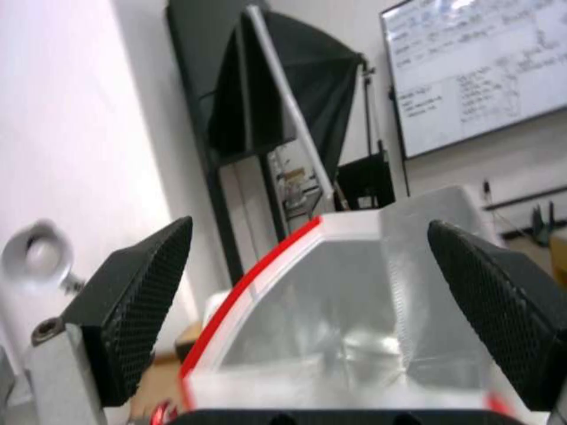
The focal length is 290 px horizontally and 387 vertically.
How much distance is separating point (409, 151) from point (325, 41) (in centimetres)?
132.5

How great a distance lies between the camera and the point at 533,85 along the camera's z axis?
1.97 m

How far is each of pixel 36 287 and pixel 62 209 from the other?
382 millimetres

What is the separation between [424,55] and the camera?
2.09 metres

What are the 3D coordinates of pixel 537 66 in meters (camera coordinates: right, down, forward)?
(1.734, -0.773, 1.939)

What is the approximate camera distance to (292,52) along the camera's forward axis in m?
1.15

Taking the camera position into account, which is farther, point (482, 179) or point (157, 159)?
point (482, 179)

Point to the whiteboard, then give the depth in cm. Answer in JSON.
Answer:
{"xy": [473, 71], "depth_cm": 203.5}

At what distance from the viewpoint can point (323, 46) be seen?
3.971 feet

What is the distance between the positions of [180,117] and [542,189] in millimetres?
2860

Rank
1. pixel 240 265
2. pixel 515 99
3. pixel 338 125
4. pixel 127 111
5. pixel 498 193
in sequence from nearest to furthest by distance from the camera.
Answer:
pixel 127 111 < pixel 240 265 < pixel 338 125 < pixel 515 99 < pixel 498 193

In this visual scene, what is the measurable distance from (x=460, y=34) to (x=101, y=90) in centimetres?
225.3

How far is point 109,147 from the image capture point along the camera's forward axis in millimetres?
850

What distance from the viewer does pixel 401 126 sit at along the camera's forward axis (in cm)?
222.9

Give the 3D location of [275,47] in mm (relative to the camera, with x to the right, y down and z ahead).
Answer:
(-37, -497, 1120)

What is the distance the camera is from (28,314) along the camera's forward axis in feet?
3.29

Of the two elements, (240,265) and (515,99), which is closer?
(240,265)

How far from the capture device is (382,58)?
92.92 inches
